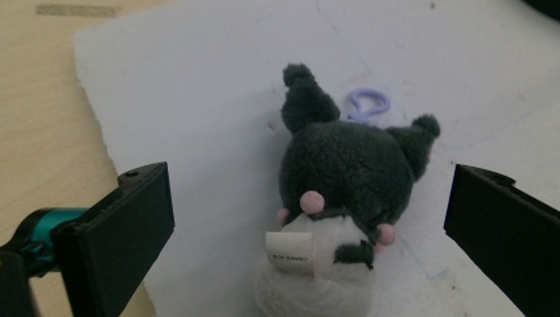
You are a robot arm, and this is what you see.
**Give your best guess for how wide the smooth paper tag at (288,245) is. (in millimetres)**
17 millimetres

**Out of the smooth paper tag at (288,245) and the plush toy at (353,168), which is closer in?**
the smooth paper tag

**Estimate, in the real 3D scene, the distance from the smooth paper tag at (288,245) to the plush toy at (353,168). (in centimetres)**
4.5 centimetres

